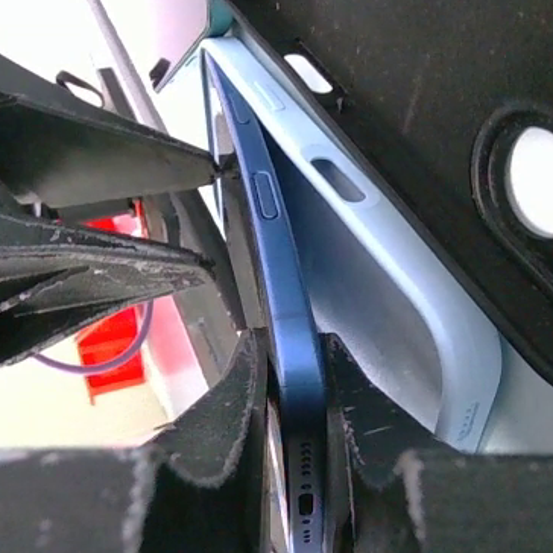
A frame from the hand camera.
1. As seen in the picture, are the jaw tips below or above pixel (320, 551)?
above
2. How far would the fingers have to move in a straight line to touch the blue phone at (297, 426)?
5.1cm
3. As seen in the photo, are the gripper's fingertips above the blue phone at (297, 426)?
yes
